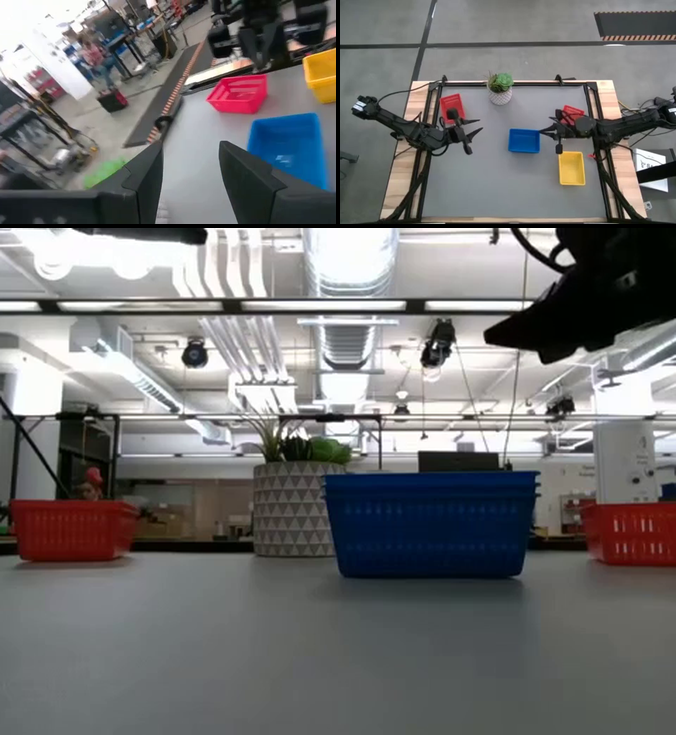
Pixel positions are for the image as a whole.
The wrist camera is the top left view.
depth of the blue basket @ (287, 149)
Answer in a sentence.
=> From where the picture was taken, the blue basket @ (287, 149) is about 15.8in away.
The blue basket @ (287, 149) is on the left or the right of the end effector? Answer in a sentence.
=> The blue basket @ (287, 149) lies to the gripper's right.
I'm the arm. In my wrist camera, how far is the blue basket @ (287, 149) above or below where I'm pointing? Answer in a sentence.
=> The TCP, moving up or down in the tool frame to center on the blue basket @ (287, 149), needs to go 5.8in down.
